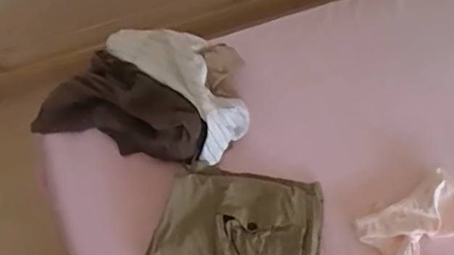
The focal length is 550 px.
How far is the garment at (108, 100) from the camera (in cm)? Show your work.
Edge pixels: (47, 97), (206, 136)
Real span ≈ 30.5 cm
Span in the image = √((206 - 47)² + (136 - 97)²) = 164 px
Distance from the camera = focal length × real span / span in the image = 550 × 30.5 / 164 = 102.3 cm
